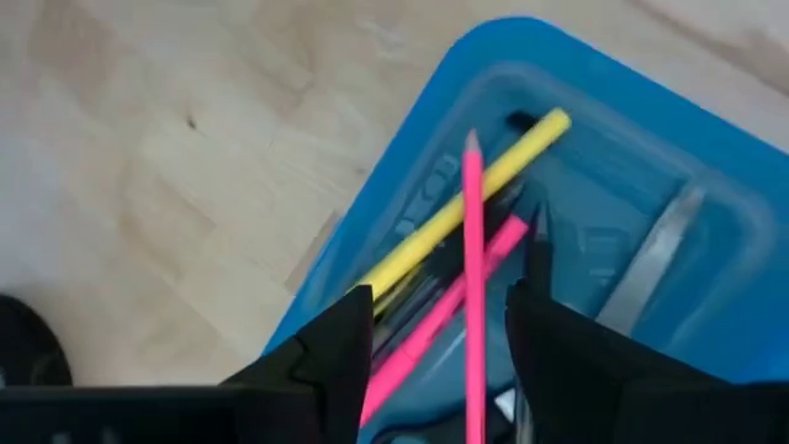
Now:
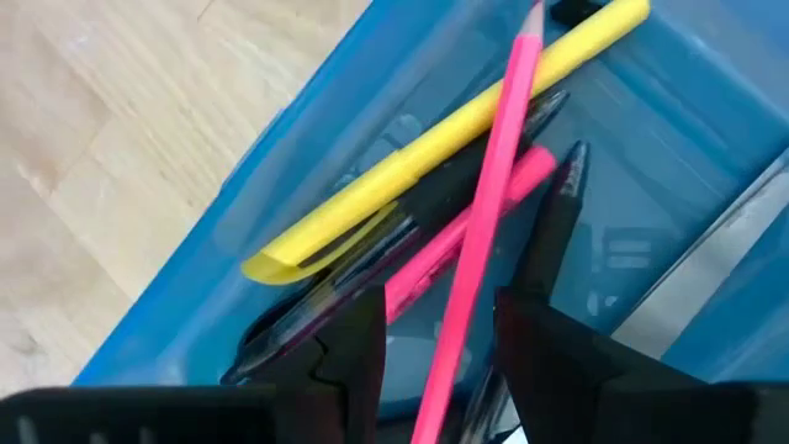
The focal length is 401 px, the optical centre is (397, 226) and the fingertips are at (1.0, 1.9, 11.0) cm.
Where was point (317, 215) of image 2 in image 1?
[372, 274]
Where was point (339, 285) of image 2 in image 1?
[390, 324]
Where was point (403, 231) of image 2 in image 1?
[428, 283]
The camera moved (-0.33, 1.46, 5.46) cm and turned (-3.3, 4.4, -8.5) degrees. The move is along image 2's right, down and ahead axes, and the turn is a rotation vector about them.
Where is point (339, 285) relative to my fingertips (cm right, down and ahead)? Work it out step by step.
Match in image 1: (390, 324)
Lens distortion: small, but the shift is too small to rely on once the turn is undone
Depth ~ 12.0 cm
Right of the camera = (x - centre x) * depth / focal length = (339 - 397) * 12.0 / 401 = -1.7 cm
Down from the camera = (y - centre y) * depth / focal length = (285 - 226) * 12.0 / 401 = 1.8 cm
Offset = (right, down, depth) - fingertips = (-1.7, 1.8, 12.0) - (1.0, 1.9, 11.0) = (-2.7, -0.1, 1.0) cm
Between the fingers? maybe
